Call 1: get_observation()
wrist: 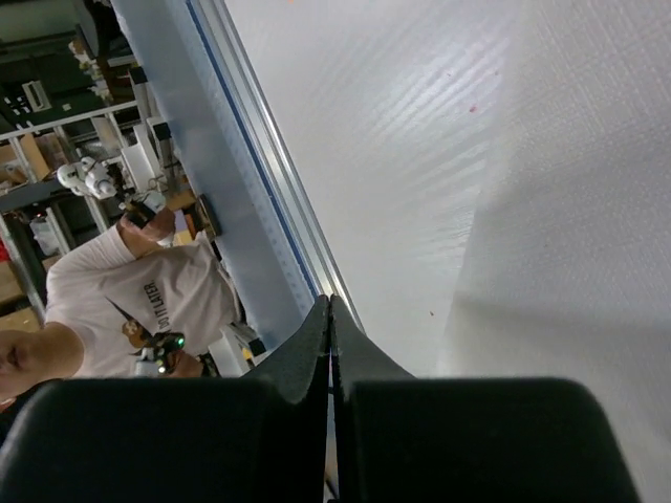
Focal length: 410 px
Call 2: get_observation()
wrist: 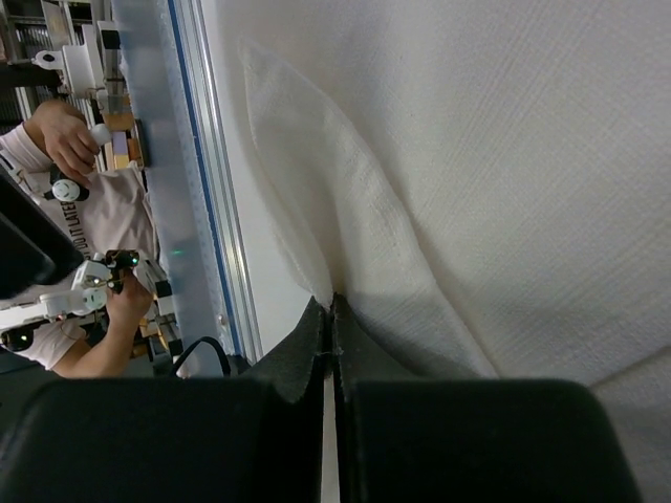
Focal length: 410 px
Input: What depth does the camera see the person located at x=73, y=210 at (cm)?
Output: Maybe 92.6cm.
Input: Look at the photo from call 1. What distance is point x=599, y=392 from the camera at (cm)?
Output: 11.8cm from the camera.
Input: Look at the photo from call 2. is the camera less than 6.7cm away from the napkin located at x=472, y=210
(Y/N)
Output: N
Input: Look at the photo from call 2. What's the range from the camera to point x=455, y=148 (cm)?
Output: It's 9.1cm away.
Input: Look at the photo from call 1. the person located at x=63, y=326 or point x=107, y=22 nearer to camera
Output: The closer one is the person located at x=63, y=326.
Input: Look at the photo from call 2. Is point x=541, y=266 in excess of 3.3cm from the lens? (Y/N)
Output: Y
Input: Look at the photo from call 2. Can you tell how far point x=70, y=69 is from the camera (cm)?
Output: Its depth is about 84.6cm.
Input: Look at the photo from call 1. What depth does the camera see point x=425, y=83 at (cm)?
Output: Depth: 13.1cm.
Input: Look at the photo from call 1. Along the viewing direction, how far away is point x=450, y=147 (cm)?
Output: 13.2cm from the camera.
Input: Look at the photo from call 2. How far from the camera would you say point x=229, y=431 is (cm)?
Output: 3.3cm.
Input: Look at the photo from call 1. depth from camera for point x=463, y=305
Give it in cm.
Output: Roughly 16.0cm from the viewpoint.
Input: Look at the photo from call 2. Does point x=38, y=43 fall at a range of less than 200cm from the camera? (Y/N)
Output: N
